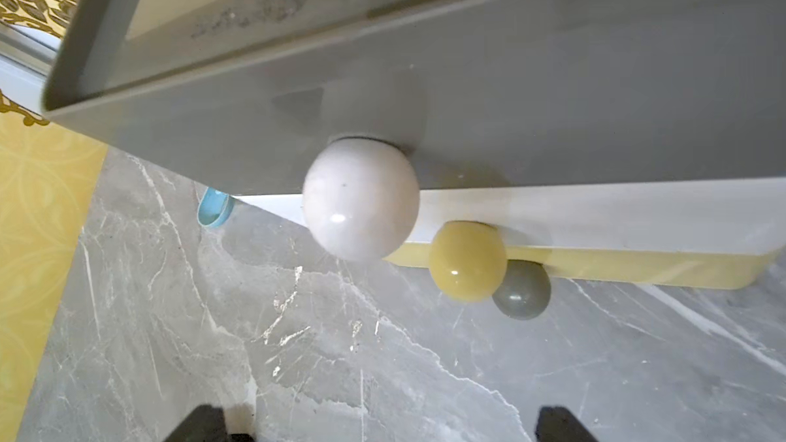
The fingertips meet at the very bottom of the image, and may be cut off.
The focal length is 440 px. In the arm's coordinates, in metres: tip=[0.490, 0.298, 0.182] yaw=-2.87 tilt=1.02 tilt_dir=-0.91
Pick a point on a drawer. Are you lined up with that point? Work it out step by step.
Drawer: pixel (545, 89)
Going straight down, the gripper lands at: (550, 415)
Offset right in the picture ≈ 0.048 m
Offset up in the picture ≈ 0.051 m
Picture right, in the arm's axes = (cos(yaw), sin(yaw)) = (cos(-2.87), sin(-2.87)) = (-0.963, -0.268)
Picture up, in the arm's axes = (-sin(yaw), cos(yaw)) = (0.268, -0.963)
Move = offset right × picture right + offset up × picture up = 0.048 × (-0.963, -0.268) + 0.051 × (0.268, -0.963) = (-0.033, -0.062) m
New position = tip + move = (0.490, 0.298) + (-0.033, -0.062) = (0.457, 0.236) m
Distance to move = √((-0.033)² + (-0.062)²) = 0.070 m
Lined up (within 0.02 m)? 0.070 ≥ 0.02, so no
